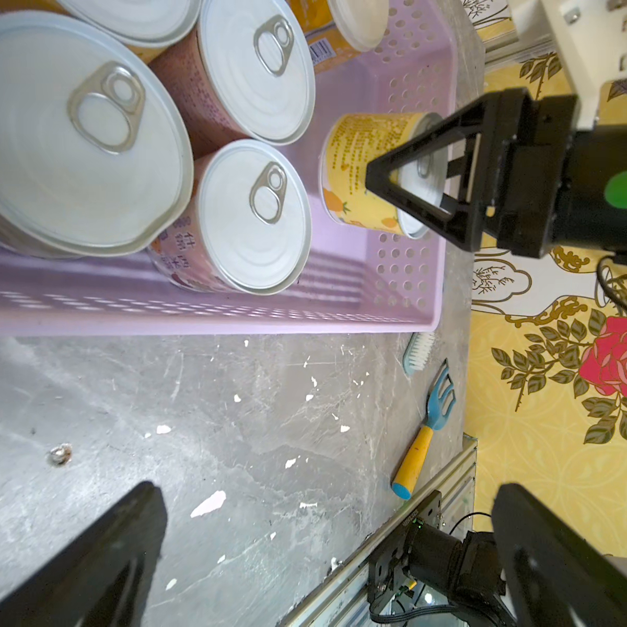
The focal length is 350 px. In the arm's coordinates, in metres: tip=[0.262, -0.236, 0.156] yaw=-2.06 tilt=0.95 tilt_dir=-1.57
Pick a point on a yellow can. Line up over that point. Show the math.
Yellow can: pixel (364, 136)
Spot straight below the gripper: (107, 389)
Gap right in the image ≈ 0.127 m
Gap up in the image ≈ 0.141 m
Image right, in the arm's axes = (cos(yaw), sin(yaw)) = (cos(-2.06), sin(-2.06)) = (-0.470, -0.883)
Image up, in the arm's axes = (-sin(yaw), cos(yaw)) = (0.883, -0.470)
Move = gap right × image right + gap up × image up = 0.127 × (-0.470, -0.883) + 0.141 × (0.883, -0.470) = (0.065, -0.178) m
New position = tip + move = (0.262, -0.236) + (0.065, -0.178) = (0.327, -0.414) m
Distance to move = √(0.065² + (-0.178)²) = 0.189 m
Lined up already (within 0.02 m)? 0.189 ≥ 0.02, so no
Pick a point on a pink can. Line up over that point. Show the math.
Pink can: pixel (235, 244)
Spot straight below the gripper: (107, 389)
Gap right in the image ≈ 0.040 m
Gap up in the image ≈ 0.072 m
Image right, in the arm's axes = (cos(yaw), sin(yaw)) = (cos(-2.06), sin(-2.06)) = (-0.470, -0.883)
Image up, in the arm's axes = (-sin(yaw), cos(yaw)) = (0.883, -0.470)
Move = gap right × image right + gap up × image up = 0.040 × (-0.470, -0.883) + 0.072 × (0.883, -0.470) = (0.045, -0.069) m
New position = tip + move = (0.262, -0.236) + (0.045, -0.069) = (0.307, -0.305) m
Distance to move = √(0.045² + (-0.069)²) = 0.082 m
Lined up already (within 0.02 m)? 0.082 ≥ 0.02, so no
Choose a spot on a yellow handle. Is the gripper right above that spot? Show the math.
Yellow handle: pixel (403, 486)
Spot straight below the gripper: (107, 389)
Gap right in the image ≈ 0.316 m
Gap up in the image ≈ -0.189 m
Image right, in the arm's axes = (cos(yaw), sin(yaw)) = (cos(-2.06), sin(-2.06)) = (-0.470, -0.883)
Image up, in the arm's axes = (-sin(yaw), cos(yaw)) = (0.883, -0.470)
Move = gap right × image right + gap up × image up = 0.316 × (-0.470, -0.883) + (-0.189) × (0.883, -0.470) = (-0.315, -0.190) m
New position = tip + move = (0.262, -0.236) + (-0.315, -0.190) = (-0.053, -0.426) m
Distance to move = √((-0.315)² + (-0.190)²) = 0.368 m
Lined up (within 0.02 m)? 0.368 ≥ 0.02, so no
